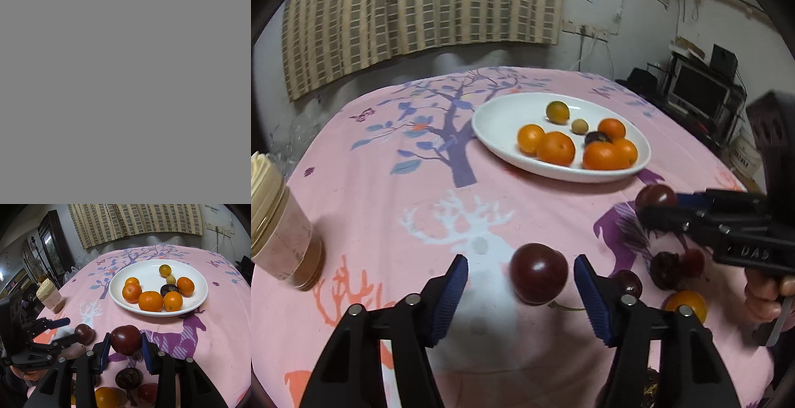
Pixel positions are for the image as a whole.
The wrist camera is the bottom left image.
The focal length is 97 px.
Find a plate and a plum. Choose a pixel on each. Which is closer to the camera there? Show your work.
Plate: at (202, 279), depth ≈ 17.9 cm
Plum: at (125, 339), depth ≈ 10.3 cm
Depths: 10.3 < 17.9
Closer: plum
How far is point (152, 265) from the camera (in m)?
0.303
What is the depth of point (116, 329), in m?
0.112
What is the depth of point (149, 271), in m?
0.294
